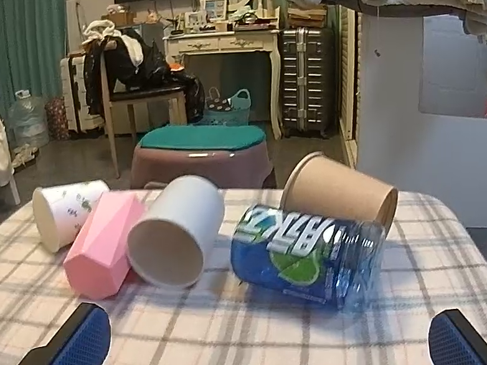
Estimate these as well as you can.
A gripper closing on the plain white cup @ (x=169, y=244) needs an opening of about 6 cm.
